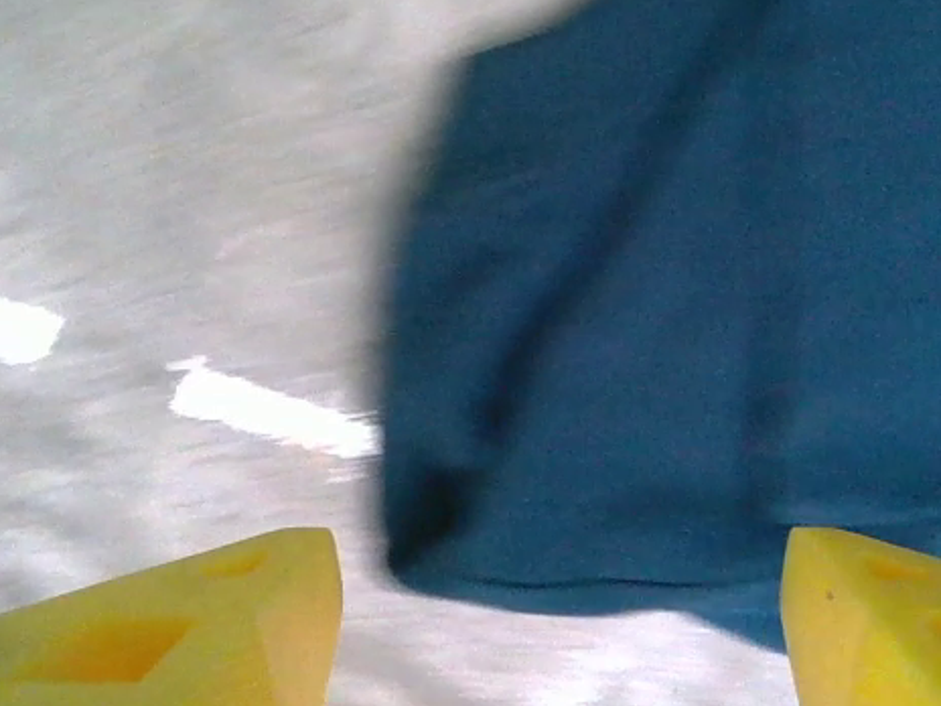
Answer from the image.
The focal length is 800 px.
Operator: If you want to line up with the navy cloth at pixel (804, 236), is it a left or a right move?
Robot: right
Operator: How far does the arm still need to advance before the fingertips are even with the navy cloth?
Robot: roughly 10.1 centimetres
